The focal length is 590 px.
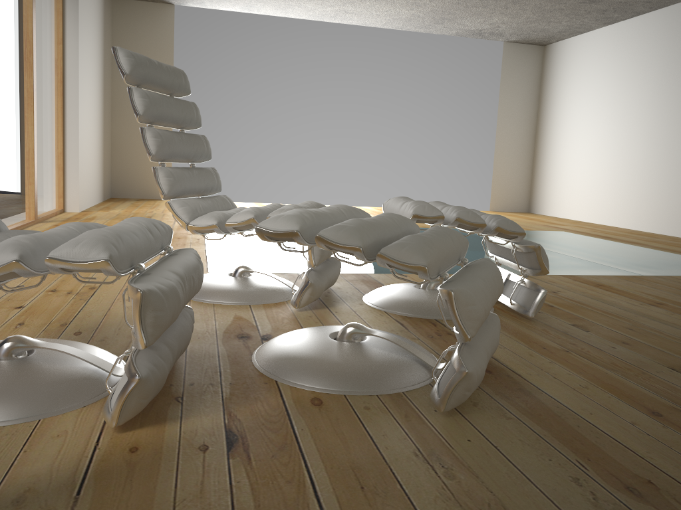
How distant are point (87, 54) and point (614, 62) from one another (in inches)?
235

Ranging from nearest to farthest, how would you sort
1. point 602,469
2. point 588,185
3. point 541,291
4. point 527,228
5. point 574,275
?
point 602,469 → point 541,291 → point 574,275 → point 527,228 → point 588,185

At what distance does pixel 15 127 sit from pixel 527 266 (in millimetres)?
3491

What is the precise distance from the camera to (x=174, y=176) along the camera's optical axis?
2.33 metres

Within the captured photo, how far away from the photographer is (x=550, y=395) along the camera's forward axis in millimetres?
1517

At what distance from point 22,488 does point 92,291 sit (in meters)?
1.49

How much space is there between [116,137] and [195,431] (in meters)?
6.90

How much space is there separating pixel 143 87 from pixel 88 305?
36.3 inches

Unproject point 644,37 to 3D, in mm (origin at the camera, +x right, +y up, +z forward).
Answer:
(3451, 2270, 6686)

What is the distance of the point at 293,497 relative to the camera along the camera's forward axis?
0.99 metres

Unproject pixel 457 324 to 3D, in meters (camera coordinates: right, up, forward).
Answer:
(0.26, -0.19, 1.31)

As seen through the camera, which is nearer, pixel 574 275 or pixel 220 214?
pixel 220 214

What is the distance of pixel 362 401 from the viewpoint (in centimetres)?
141

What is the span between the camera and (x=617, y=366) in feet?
5.83

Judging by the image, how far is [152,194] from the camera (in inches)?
300

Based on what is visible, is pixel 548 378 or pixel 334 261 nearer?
pixel 548 378

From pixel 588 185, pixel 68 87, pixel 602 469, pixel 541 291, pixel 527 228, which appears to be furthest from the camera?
pixel 588 185

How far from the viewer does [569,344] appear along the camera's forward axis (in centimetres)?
198

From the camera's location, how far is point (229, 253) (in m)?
3.54

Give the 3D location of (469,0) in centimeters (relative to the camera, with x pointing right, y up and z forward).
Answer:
(142, 263, 652)

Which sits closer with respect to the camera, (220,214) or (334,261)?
(220,214)

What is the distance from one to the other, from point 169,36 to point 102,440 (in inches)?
280

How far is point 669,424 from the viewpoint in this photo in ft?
4.51
